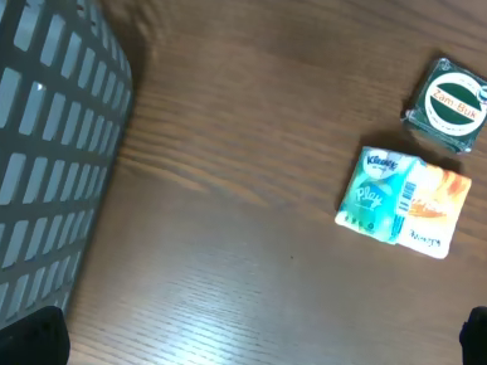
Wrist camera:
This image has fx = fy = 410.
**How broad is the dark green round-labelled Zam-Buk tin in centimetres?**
6.4 centimeters, roughly.

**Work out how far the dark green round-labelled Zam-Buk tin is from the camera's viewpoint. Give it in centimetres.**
About 36.0 centimeters.

